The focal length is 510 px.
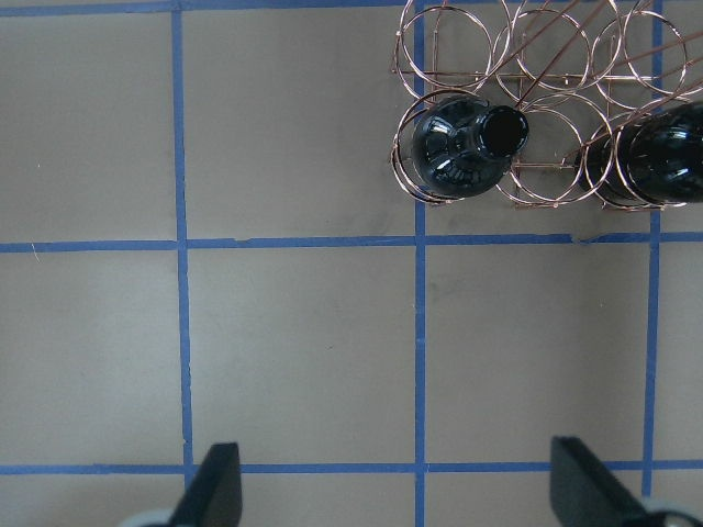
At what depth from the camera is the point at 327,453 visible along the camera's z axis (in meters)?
0.538

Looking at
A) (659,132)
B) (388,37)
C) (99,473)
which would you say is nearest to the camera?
(659,132)

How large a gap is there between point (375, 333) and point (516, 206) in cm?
19.3

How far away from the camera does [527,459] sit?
53.5cm

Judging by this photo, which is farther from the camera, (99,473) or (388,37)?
(99,473)

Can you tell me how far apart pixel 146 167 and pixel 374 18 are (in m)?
0.274

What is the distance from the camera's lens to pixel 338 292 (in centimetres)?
52.7

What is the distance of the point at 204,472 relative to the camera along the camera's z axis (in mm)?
126

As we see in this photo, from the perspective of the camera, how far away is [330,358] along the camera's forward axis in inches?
20.93

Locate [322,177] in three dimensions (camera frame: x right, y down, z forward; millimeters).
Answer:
(-32, -88, 519)

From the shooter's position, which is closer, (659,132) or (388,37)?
(659,132)

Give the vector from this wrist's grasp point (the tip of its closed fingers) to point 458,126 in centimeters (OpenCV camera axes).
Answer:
(5.8, -14.8, 17.8)

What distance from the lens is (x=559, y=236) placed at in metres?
0.520

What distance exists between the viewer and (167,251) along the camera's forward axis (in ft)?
1.730

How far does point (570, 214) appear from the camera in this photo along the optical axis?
0.518m

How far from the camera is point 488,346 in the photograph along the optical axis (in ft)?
1.733

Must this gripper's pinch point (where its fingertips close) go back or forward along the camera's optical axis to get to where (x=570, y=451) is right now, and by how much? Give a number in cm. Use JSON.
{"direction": "back", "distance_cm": 2.7}

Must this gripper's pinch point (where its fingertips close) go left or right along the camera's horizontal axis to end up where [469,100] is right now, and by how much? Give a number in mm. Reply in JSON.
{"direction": "right", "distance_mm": 69}

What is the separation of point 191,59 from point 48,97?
15.2 centimetres

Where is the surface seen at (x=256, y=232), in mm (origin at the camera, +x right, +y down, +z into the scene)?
(-100, -32, 524)

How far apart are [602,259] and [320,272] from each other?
0.288 metres

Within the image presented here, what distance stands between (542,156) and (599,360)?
0.716 ft

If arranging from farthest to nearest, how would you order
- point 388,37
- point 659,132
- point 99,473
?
point 99,473 > point 388,37 > point 659,132

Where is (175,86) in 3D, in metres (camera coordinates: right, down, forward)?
(-0.180, -0.179, 0.515)

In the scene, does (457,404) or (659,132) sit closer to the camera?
(659,132)

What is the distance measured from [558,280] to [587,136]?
0.483 ft

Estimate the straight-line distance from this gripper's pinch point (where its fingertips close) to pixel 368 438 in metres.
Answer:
0.397
